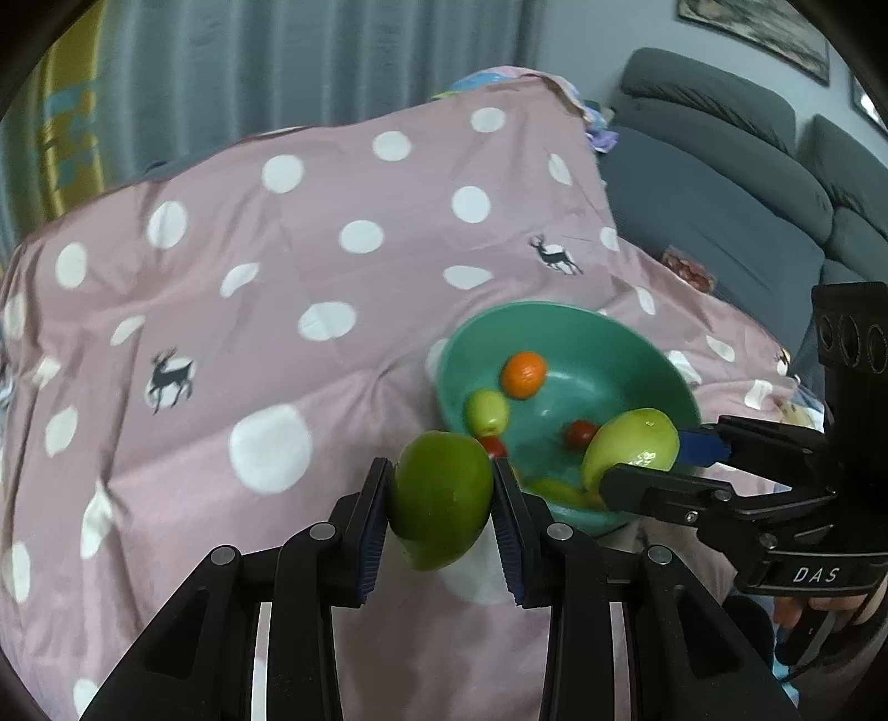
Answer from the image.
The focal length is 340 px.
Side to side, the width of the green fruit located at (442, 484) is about 3.2cm.
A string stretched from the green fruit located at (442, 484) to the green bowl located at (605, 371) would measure 27.1cm.
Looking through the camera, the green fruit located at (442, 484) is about 9.5cm away.
